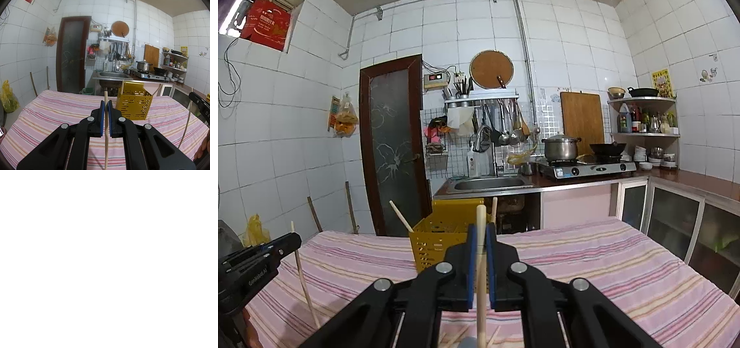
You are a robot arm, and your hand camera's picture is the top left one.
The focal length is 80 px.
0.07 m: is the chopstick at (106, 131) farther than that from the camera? Yes.
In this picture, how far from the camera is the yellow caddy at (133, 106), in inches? 13.2
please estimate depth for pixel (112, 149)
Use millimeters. 208
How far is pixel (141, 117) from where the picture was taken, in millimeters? 352
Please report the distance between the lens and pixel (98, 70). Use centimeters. 155.2
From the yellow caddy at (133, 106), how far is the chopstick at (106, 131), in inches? 10.3
